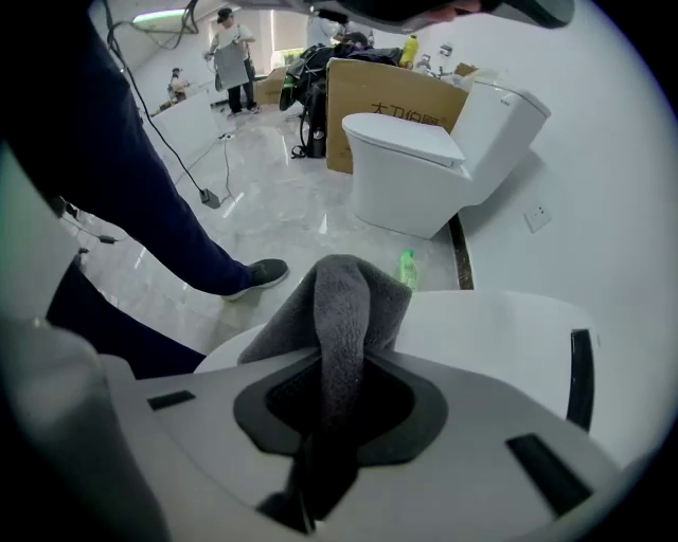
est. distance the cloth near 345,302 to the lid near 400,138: 560 mm
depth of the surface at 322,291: 105 mm
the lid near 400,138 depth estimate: 401 mm
